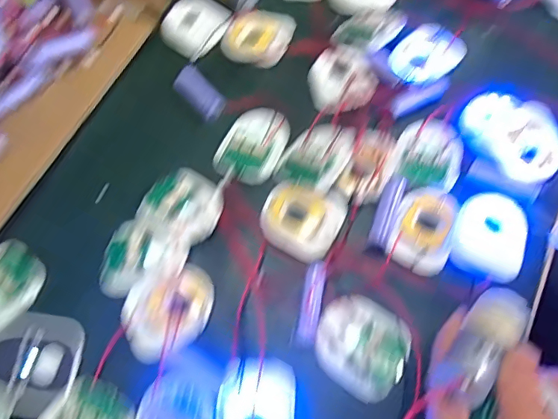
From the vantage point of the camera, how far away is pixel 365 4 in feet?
1.437

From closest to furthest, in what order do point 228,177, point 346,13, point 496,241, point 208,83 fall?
point 496,241 < point 228,177 < point 208,83 < point 346,13

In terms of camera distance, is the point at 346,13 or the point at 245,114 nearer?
the point at 245,114

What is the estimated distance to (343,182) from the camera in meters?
0.361

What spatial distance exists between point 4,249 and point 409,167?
1.017 ft

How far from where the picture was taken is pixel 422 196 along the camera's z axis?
34.9 centimetres

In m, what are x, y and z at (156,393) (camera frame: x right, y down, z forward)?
(-0.078, 0.117, 0.293)

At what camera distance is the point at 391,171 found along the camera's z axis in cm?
35.8

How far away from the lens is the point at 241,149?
37.1cm

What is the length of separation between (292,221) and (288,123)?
0.293ft

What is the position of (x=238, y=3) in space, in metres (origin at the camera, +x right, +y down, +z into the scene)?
(-0.039, -0.200, 0.454)

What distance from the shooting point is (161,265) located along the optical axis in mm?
329

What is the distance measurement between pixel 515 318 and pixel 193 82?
30.3 cm

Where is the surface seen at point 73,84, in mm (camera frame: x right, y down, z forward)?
(-175, -107, 395)

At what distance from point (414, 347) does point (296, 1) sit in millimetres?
338

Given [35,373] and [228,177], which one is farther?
[228,177]

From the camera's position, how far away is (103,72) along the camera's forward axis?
1.303 feet

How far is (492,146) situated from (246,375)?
24.6cm

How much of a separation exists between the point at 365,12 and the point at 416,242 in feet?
0.773

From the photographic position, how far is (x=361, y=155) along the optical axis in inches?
14.41

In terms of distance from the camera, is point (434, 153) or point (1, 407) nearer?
point (1, 407)

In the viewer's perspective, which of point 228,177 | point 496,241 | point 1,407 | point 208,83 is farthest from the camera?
point 208,83

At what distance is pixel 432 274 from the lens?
322mm
